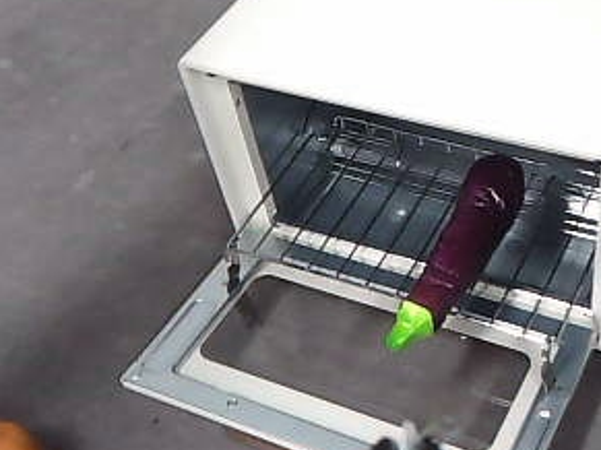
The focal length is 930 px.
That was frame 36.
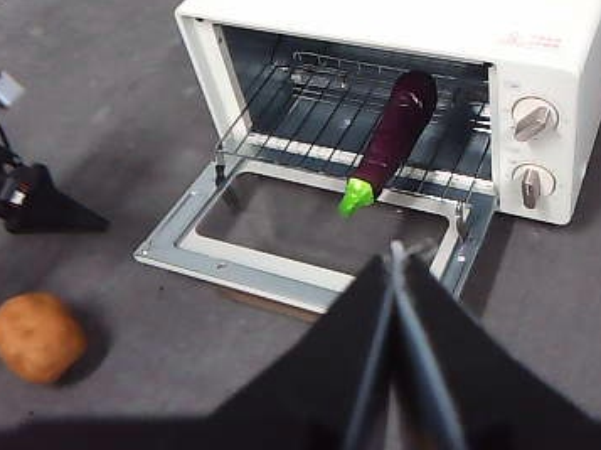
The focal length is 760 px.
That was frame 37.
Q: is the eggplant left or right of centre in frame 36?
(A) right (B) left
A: (A)
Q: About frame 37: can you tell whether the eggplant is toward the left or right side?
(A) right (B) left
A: (A)
